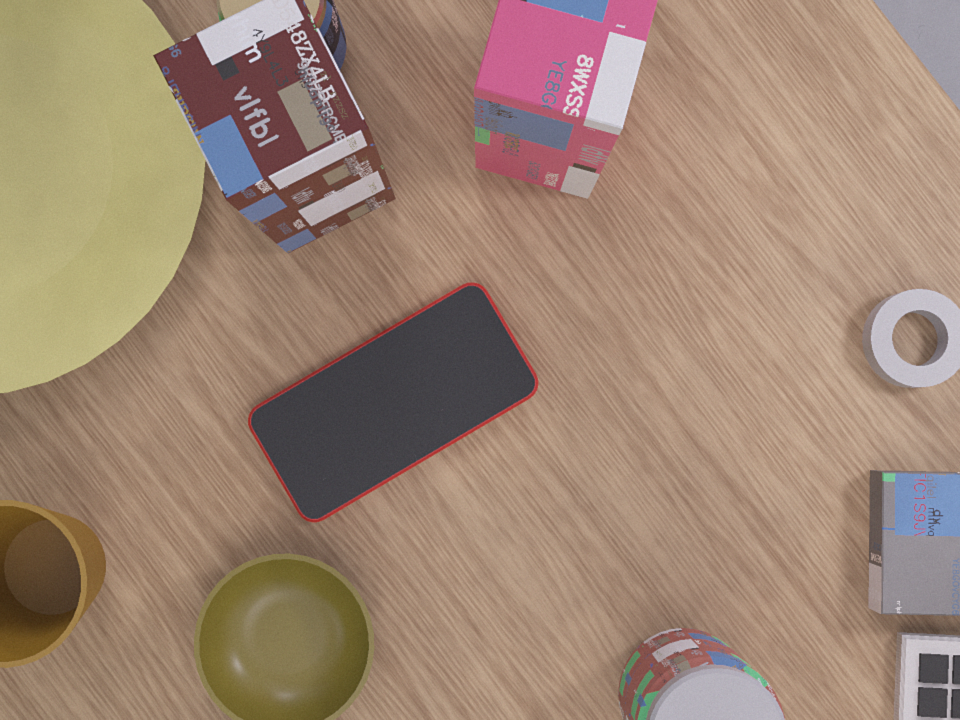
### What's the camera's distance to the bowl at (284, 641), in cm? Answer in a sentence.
It's 82.3 cm away.

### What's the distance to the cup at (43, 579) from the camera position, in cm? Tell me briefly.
Roughly 82.4 cm from the viewpoint.

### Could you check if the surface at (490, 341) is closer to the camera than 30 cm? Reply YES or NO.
NO.

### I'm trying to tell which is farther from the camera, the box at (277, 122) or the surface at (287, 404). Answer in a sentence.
I'd go with the surface at (287, 404).

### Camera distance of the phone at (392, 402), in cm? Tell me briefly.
Roughly 82.4 cm from the viewpoint.

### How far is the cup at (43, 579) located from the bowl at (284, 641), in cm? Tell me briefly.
~14.3 cm

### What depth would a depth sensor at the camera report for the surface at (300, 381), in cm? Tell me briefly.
Close to 82.5 cm.

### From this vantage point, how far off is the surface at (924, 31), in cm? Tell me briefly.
Roughly 177.9 cm from the viewpoint.

